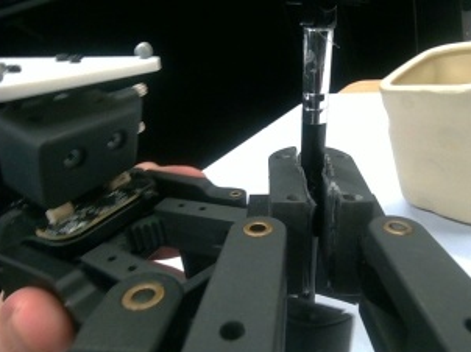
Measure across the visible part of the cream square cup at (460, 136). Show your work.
Actual size ~ 13.1 cm
Endpoints: (460, 42), (460, 220)
Size in the image = 220 - 42 = 178 px
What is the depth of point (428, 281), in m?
0.059
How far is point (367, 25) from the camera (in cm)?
135.3
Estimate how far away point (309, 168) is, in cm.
10.5
